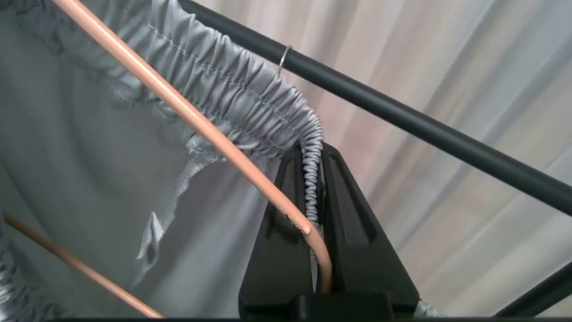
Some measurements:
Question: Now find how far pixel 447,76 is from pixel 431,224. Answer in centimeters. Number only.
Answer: 52.9

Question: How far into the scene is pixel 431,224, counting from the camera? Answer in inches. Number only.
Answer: 41.2

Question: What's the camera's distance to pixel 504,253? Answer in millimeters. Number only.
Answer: 955

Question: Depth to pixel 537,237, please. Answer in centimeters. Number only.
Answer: 88.6

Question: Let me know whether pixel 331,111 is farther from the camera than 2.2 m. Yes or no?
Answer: no

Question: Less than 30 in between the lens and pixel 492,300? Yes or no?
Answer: no

